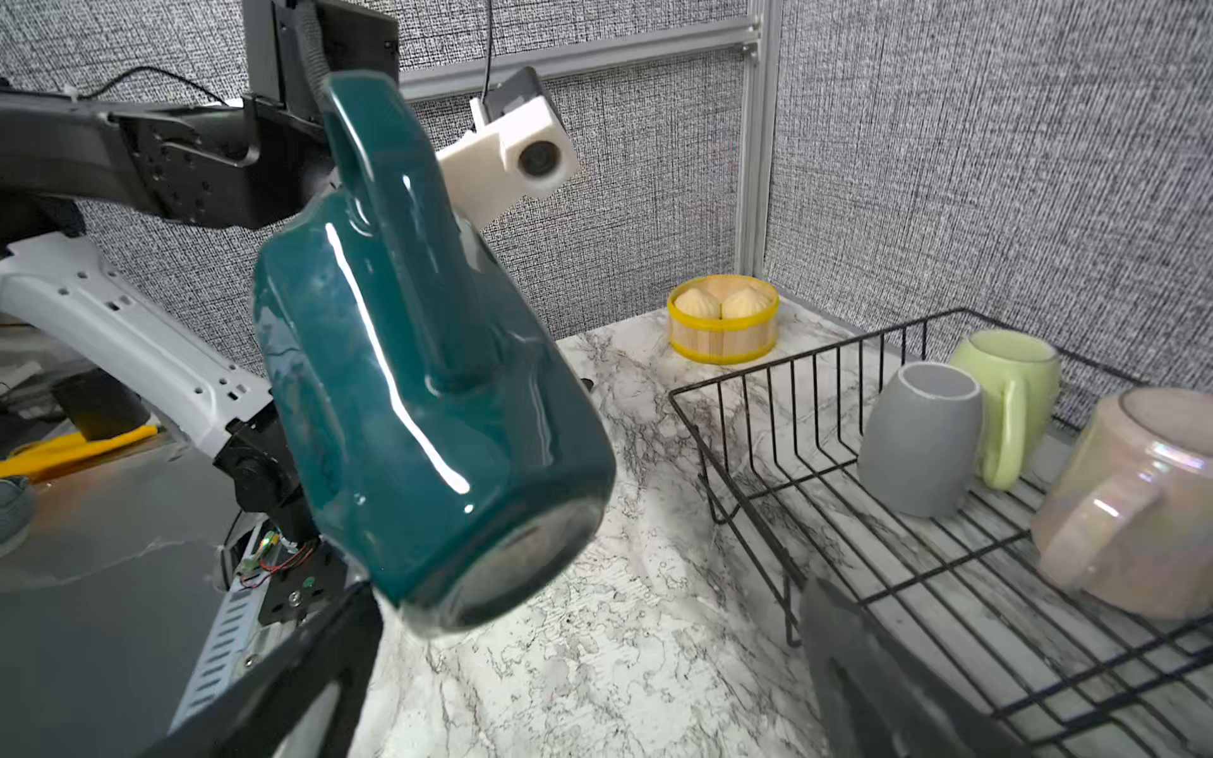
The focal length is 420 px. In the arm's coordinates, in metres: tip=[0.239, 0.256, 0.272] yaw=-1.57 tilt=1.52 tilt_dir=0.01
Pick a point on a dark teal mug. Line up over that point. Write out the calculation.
Dark teal mug: pixel (421, 408)
Where the gripper would land: below the image
Offset right in the image ≈ -0.032 m
Offset up in the image ≈ 0.017 m
Image right, in the arm's axes = (cos(yaw), sin(yaw)) = (cos(-1.57), sin(-1.57)) = (0.001, -1.000)
Image up, in the arm's axes = (-sin(yaw), cos(yaw)) = (1.000, 0.001)
Move = offset right × image right + offset up × image up = -0.032 × (0.001, -1.000) + 0.017 × (1.000, 0.001) = (0.017, 0.032) m
Target = tip + move = (0.239, 0.256) + (0.017, 0.032) = (0.256, 0.288) m
Length of the move = √(0.017² + 0.032²) = 0.036 m
Lined up before moving (within 0.02 m)? 0.036 ≥ 0.02, so no
